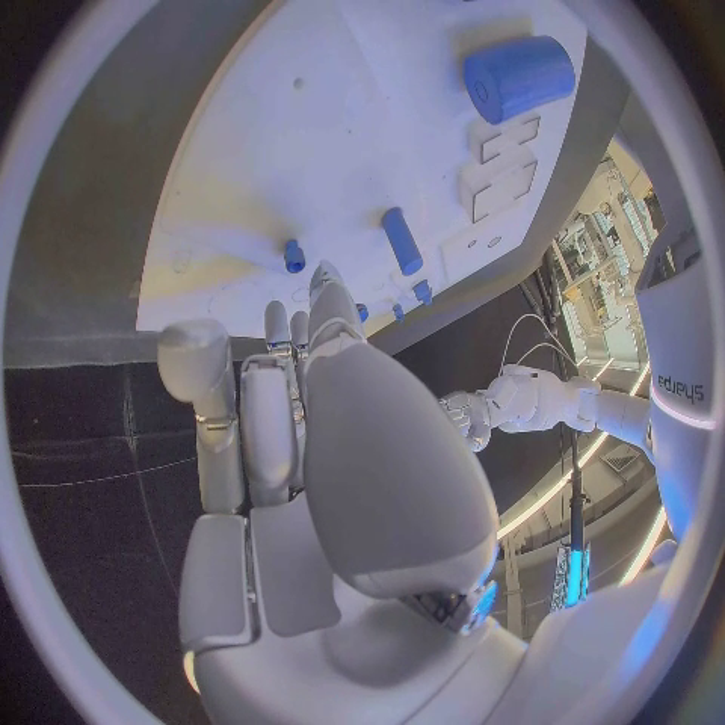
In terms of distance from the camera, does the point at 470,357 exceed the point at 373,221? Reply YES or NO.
YES
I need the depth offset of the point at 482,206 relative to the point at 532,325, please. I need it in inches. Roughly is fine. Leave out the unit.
-19
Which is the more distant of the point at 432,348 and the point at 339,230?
point at 432,348
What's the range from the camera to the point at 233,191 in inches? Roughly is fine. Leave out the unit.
3
